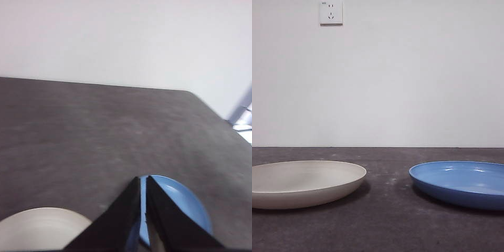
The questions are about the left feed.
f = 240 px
(1) is the gripper right of the white plate at (35, 228)
(yes/no)
Solution: yes
